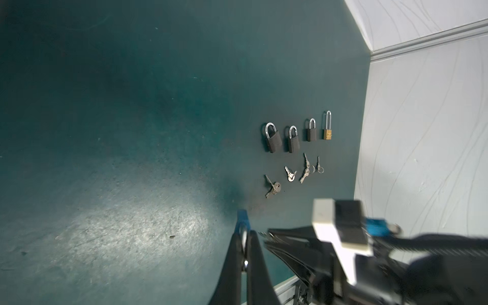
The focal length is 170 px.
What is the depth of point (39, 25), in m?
0.137
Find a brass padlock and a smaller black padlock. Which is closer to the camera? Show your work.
Brass padlock: pixel (328, 131), depth ≈ 45.5 cm
Smaller black padlock: pixel (312, 130), depth ≈ 40.2 cm
Depths: 40.2 < 45.5
Closer: smaller black padlock
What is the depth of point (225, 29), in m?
0.246
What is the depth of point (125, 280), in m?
0.188
